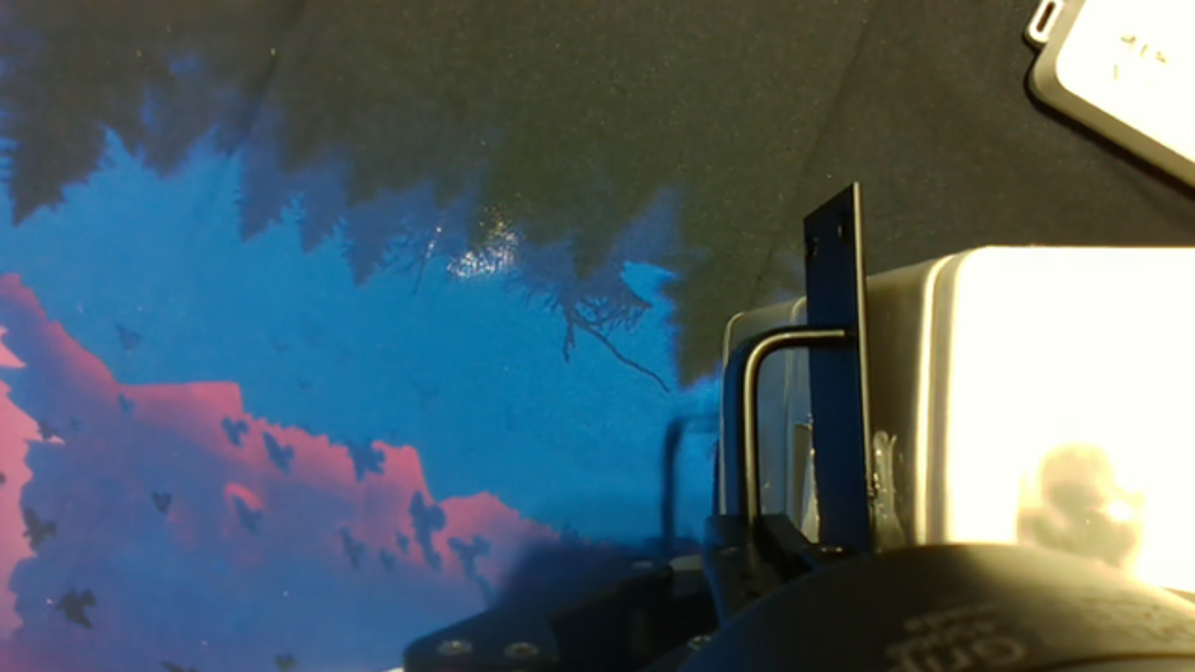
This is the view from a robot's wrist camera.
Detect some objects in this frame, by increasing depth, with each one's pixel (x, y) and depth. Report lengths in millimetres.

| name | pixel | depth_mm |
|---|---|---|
| white plastic case | [1020, 396] | 177 |
| white plastic case | [1123, 70] | 369 |

